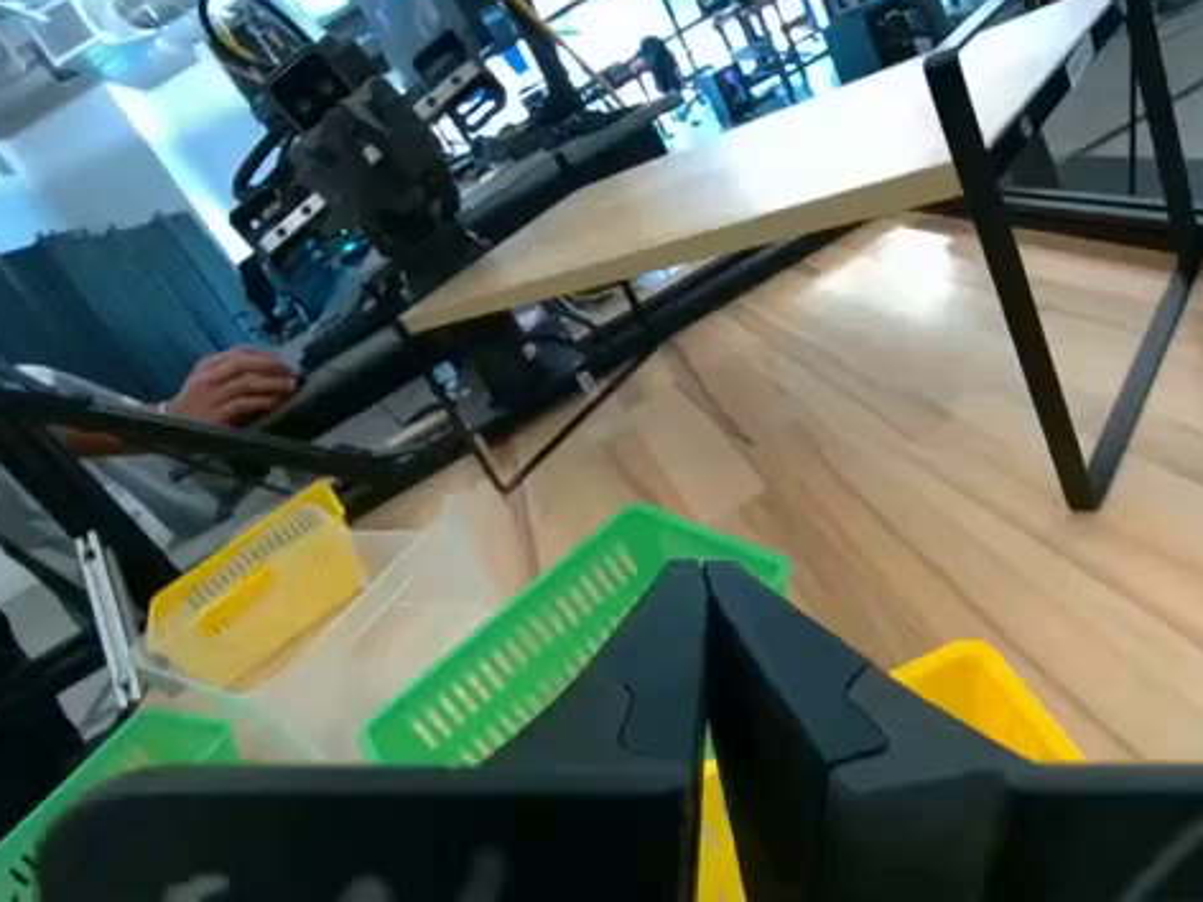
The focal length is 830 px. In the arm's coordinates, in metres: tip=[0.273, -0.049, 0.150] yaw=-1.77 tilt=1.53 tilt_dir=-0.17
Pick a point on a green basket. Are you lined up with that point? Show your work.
Green basket: at (169, 737)
Spot straight below the gripper: below the image
Offset right in the image ≈ -0.347 m
Offset up in the image ≈ 0.246 m
Image right, in the arm's axes = (cos(yaw), sin(yaw)) = (cos(-1.77), sin(-1.77)) = (-0.198, -0.980)
Image up, in the arm's axes = (-sin(yaw), cos(yaw)) = (0.980, -0.198)
Move = offset right * image right + offset up * image up = -0.347 * (-0.198, -0.980) + 0.246 * (0.980, -0.198) = (0.310, 0.291) m
Goal = tip + move = (0.273, -0.049) + (0.310, 0.291) = (0.583, 0.242) m
Length of the move = sqrt(0.310^2 + 0.291^2) = 0.425 m
Lined up (within 0.02 m)? 0.425 >= 0.02, so no
